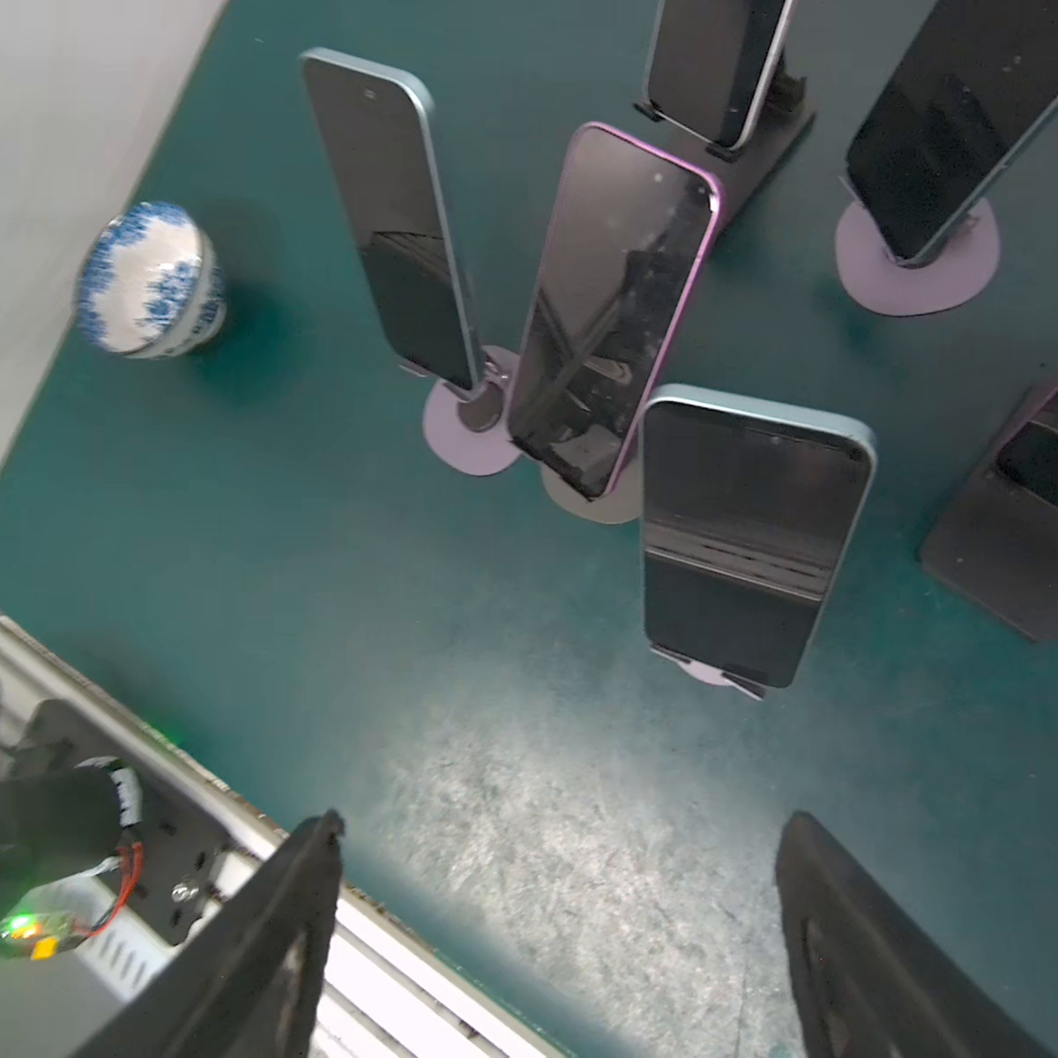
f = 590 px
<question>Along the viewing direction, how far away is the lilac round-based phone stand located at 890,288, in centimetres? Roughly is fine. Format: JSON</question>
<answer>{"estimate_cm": 34}</answer>
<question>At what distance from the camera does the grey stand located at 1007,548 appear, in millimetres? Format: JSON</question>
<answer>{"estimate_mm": 296}</answer>
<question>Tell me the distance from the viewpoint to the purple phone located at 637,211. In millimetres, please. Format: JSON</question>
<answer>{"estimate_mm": 238}</answer>
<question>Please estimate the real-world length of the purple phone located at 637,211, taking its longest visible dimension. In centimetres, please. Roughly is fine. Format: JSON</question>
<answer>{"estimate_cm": 14}</answer>
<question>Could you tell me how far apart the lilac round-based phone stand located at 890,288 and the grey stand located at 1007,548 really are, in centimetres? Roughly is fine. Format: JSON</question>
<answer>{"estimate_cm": 15}</answer>
